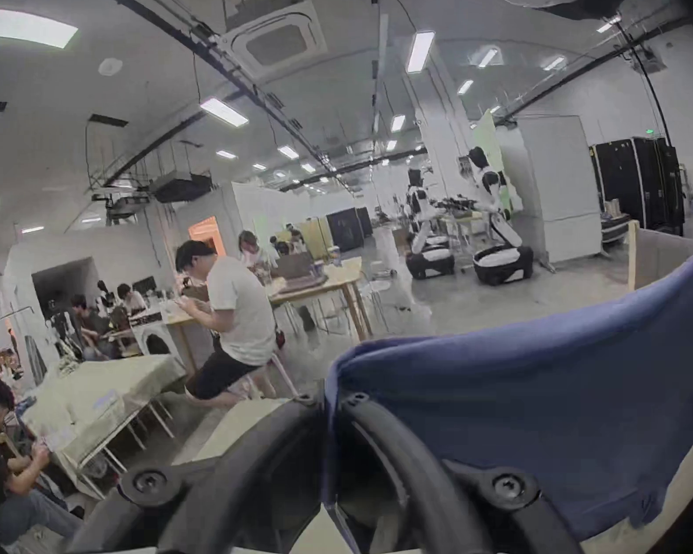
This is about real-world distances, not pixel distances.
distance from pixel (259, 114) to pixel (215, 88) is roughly 7.4 ft
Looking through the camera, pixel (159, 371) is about 4.3 ft away.
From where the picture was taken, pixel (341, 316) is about 10.1 ft away.
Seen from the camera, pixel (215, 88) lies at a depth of 11.2 ft.
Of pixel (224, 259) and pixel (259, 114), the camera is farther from pixel (259, 114).
